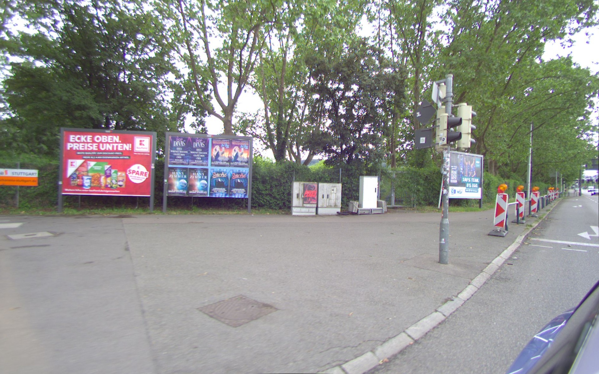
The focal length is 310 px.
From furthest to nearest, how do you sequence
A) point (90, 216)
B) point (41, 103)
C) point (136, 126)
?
point (136, 126) > point (41, 103) > point (90, 216)

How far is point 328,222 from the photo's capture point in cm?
1143

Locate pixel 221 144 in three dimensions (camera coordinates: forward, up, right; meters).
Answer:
(14.00, 1.70, -3.35)

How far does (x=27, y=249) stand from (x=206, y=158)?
8.16 meters

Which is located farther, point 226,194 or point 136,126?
point 136,126

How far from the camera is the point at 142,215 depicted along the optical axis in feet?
41.1

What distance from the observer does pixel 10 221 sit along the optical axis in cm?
1033

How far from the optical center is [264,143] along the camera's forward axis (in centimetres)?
3050

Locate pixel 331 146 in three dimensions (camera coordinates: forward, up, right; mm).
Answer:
(15907, 1857, 1869)

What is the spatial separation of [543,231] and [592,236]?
130cm

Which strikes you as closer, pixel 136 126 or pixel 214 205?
pixel 214 205

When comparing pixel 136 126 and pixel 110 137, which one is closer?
pixel 110 137

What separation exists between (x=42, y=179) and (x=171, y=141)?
6.29m

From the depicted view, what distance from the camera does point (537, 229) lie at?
11531mm

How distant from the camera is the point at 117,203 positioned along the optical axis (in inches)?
588

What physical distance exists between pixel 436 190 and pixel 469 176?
2.50 metres

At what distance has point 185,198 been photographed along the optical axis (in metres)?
15.1

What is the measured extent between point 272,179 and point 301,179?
1.52m

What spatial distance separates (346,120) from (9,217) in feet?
49.2

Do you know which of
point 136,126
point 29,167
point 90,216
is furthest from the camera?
point 136,126

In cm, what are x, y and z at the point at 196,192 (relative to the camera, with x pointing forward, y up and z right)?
(1381, -37, -441)

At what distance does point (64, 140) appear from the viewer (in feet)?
42.9

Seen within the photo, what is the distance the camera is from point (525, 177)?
4817cm
